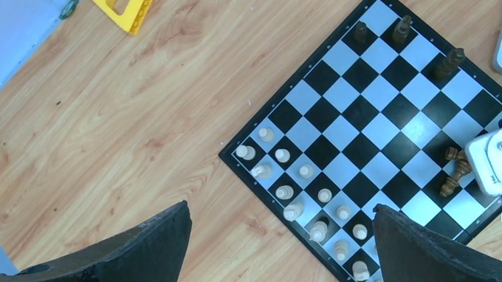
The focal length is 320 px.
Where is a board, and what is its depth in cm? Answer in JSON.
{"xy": [365, 117], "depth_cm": 37.5}
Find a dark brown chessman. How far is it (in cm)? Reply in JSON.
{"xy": [401, 29], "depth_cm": 34.0}
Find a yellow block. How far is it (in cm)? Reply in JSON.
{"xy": [130, 18], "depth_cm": 43.3}
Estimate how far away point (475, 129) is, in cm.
35.3
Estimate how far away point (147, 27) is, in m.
0.444
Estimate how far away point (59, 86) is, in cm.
46.7
